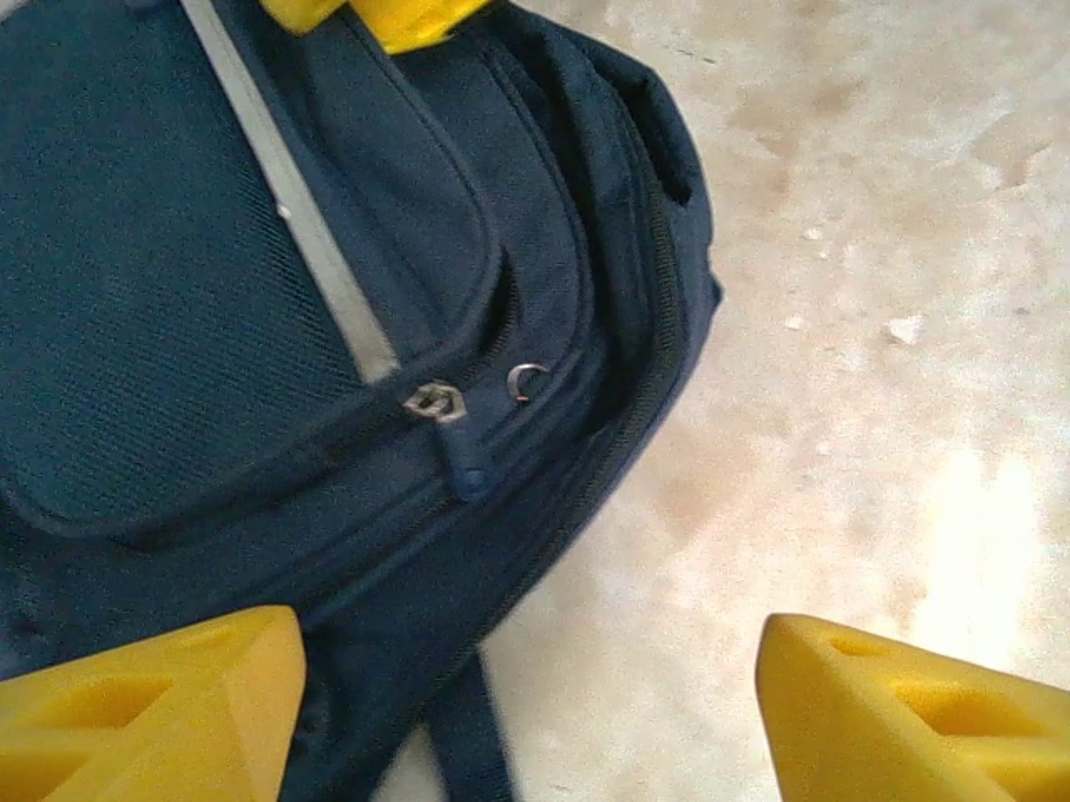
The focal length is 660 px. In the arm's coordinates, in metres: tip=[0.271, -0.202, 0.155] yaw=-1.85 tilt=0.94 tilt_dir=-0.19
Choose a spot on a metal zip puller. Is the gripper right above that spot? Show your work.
Metal zip puller: at (435, 403)
Spot straight below the gripper: (578, 704)
Gap right in the picture ≈ -0.030 m
Gap up in the picture ≈ 0.066 m
Picture right, in the arm's axes = (cos(yaw), sin(yaw)) = (cos(-1.85), sin(-1.85)) = (-0.276, -0.961)
Picture up, in the arm's axes = (-sin(yaw), cos(yaw)) = (0.961, -0.276)
Move = gap right × picture right + gap up × picture up = -0.030 × (-0.276, -0.961) + 0.066 × (0.961, -0.276) = (0.072, 0.011) m
Target = tip + move = (0.271, -0.202) + (0.072, 0.011) = (0.343, -0.191) m
Length of the move = √(0.072² + 0.011²) = 0.073 m
Lined up (within 0.02 m)? 0.073 ≥ 0.02, so no
